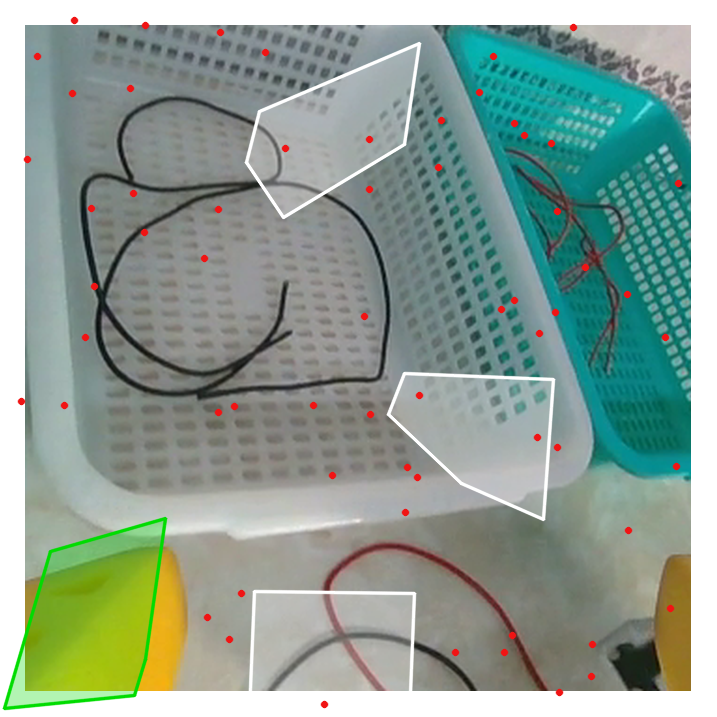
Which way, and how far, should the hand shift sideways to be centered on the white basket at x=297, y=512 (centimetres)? Left by 4.6 centimeters.
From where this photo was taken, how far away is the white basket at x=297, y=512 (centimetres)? Around 27.4 centimeters.
